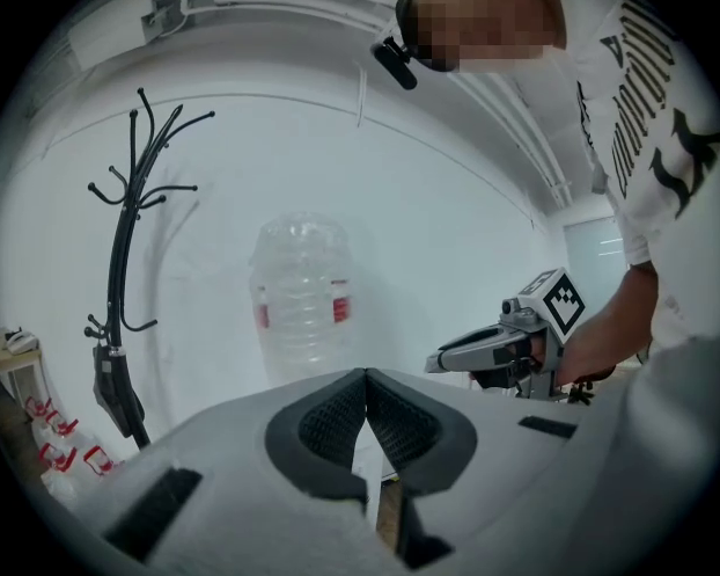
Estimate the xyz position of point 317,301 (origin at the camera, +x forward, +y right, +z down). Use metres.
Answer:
(0.385, -0.095, 0.031)

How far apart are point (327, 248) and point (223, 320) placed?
468mm

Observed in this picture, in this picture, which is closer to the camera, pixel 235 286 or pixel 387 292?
pixel 235 286

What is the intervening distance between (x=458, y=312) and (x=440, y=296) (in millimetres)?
177

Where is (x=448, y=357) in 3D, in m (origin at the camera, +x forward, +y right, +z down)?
(0.217, 0.122, 0.097)

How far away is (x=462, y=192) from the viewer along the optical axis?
3.288 ft

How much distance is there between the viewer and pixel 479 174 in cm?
109.1

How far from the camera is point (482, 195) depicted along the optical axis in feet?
3.56

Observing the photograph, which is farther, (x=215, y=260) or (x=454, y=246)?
(x=454, y=246)

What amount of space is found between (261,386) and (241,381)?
7.4 cm

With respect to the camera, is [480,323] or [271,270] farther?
[480,323]

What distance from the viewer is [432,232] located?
88.1cm

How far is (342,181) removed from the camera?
0.72 m

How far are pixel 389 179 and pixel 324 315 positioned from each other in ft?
2.58

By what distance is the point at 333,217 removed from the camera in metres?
0.70

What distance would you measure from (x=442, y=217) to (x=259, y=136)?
1040 millimetres

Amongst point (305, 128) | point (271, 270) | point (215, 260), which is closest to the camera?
point (271, 270)

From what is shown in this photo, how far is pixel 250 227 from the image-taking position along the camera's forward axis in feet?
1.89

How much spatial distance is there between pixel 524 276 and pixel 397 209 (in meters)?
1.50

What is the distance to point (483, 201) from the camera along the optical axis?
108.5cm

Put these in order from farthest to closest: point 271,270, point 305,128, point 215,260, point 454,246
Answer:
point 454,246 > point 305,128 > point 215,260 > point 271,270

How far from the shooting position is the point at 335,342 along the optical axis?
17.23 inches

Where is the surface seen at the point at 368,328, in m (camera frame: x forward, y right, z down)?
(0.722, 0.036, 0.171)
